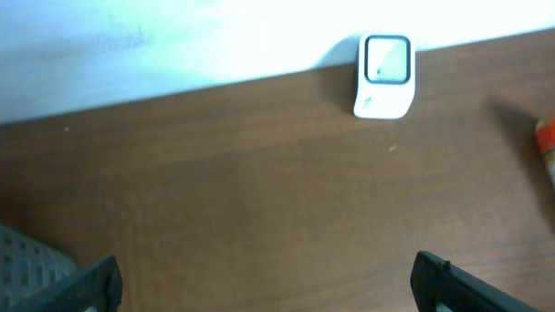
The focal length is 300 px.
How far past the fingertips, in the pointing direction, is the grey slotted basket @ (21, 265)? About 5.8 inches
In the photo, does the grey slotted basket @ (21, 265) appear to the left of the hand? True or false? True
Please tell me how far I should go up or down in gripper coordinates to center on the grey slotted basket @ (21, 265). 5.8 inches down
